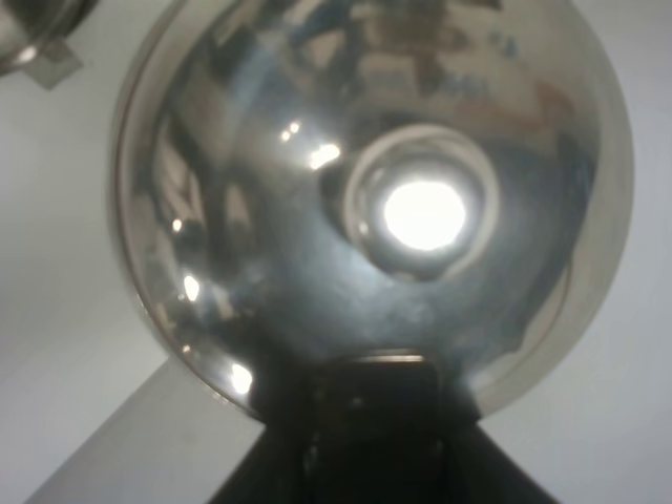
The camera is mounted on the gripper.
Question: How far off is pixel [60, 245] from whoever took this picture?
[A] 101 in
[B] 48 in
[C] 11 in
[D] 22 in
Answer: [C]

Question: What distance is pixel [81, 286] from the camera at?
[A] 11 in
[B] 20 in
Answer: [A]

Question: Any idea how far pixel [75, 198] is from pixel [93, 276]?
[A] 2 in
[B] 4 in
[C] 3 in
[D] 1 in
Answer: [A]

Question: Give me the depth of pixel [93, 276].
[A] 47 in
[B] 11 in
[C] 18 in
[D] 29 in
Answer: [B]

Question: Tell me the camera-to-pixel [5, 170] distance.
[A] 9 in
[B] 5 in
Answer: [A]

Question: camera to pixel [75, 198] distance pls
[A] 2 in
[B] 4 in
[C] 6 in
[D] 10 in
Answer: [D]

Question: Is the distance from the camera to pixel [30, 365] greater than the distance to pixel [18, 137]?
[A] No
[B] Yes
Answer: [B]

